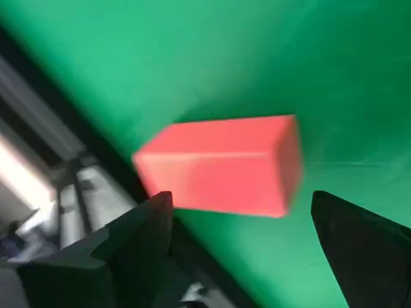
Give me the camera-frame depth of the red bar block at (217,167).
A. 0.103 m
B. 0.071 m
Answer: A
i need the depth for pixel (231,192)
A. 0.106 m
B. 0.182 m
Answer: A
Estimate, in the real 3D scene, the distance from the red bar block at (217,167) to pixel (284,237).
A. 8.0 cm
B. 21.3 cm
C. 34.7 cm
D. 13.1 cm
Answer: A
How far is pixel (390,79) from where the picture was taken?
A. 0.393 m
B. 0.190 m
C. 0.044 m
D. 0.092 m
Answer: D
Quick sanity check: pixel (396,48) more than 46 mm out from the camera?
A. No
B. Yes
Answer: B
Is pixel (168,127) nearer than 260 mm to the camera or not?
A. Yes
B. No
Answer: A
